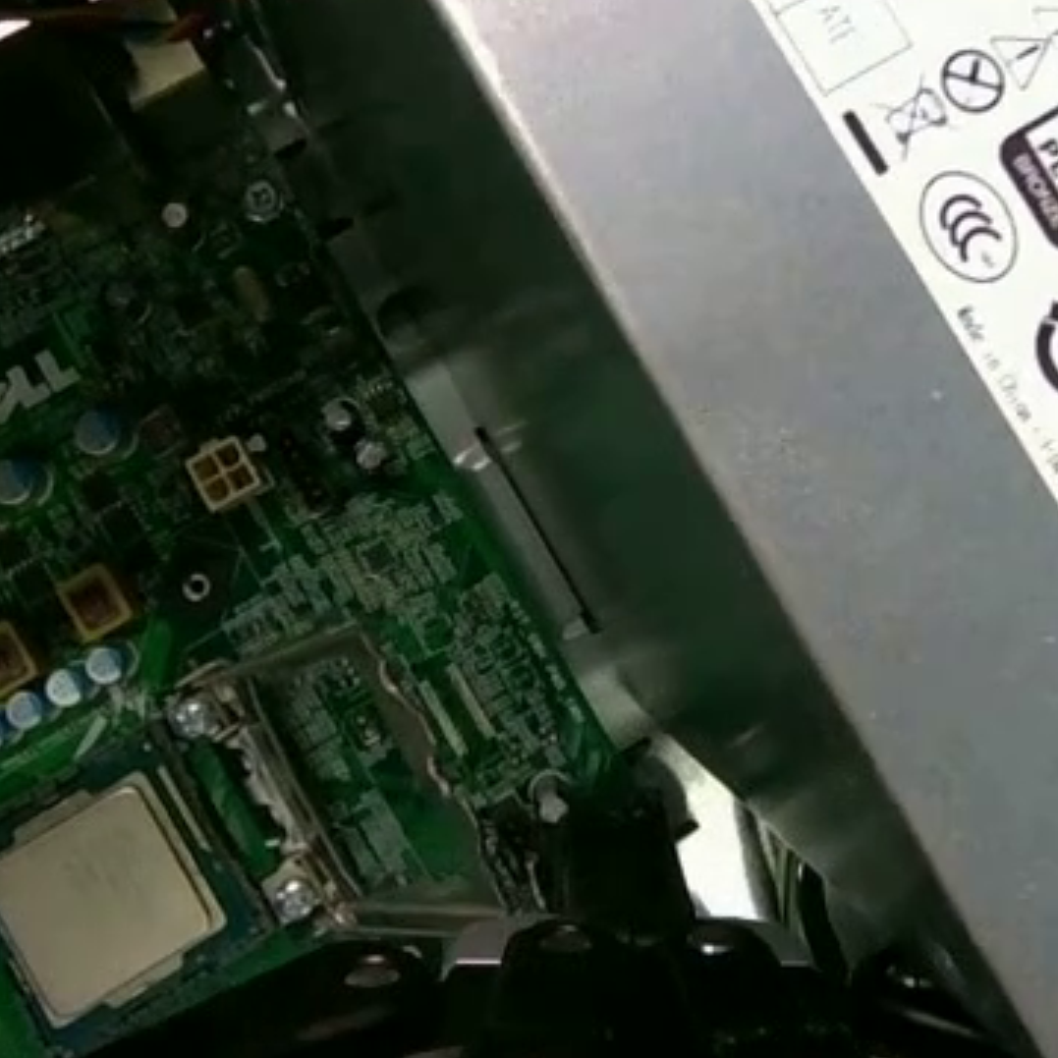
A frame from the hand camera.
How much jaw opening does the cpu require? 3.3cm
Depth reading at the cpu? 19.4cm
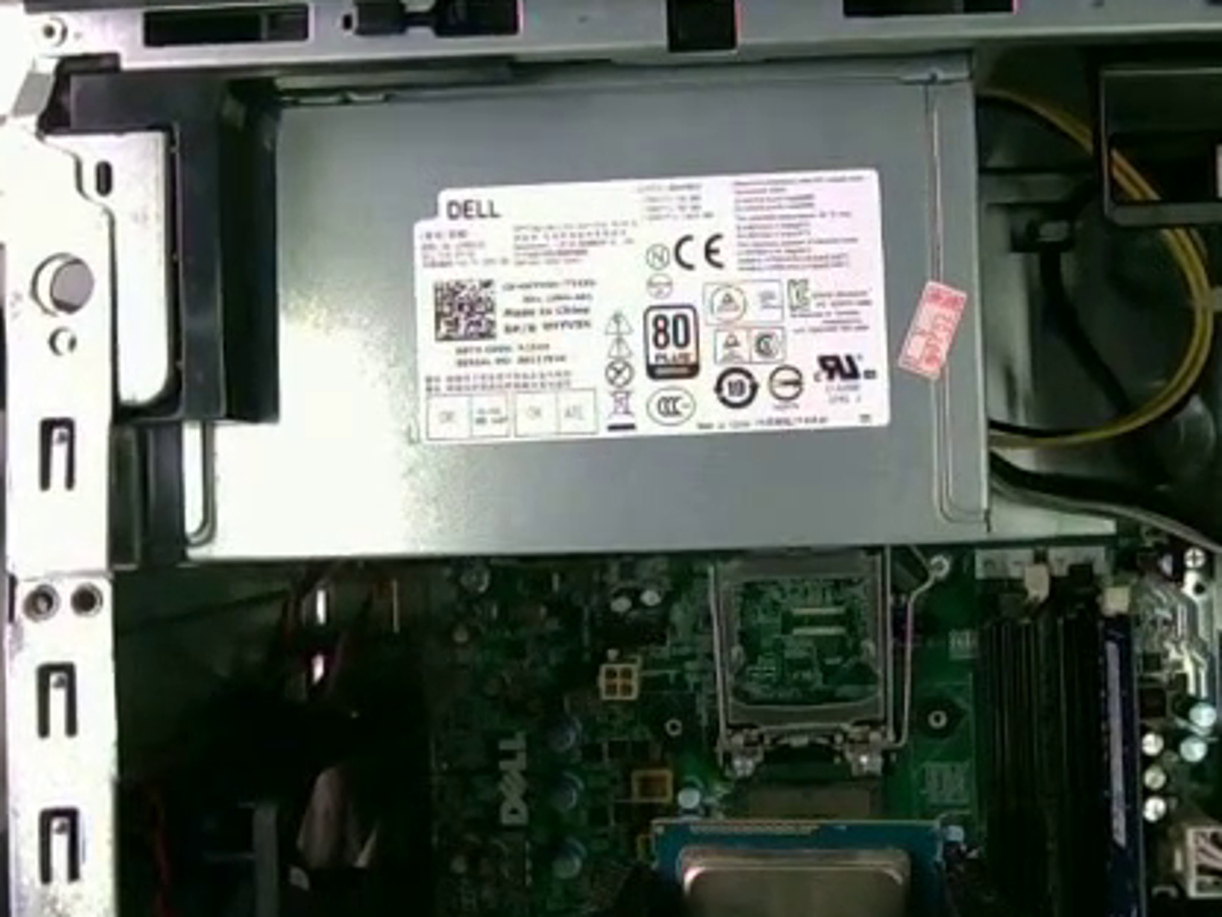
How much jaw opening does the power supply require? 7.9cm
Depth reading at the power supply? 19.3cm
